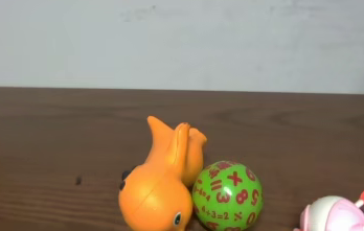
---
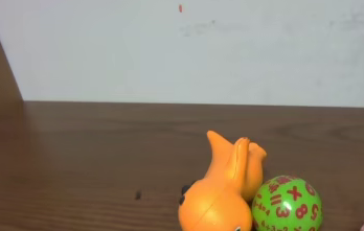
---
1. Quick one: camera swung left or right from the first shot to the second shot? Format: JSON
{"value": "left"}
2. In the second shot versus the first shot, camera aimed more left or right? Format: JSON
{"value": "left"}
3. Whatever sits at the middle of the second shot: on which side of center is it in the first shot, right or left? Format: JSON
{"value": "left"}
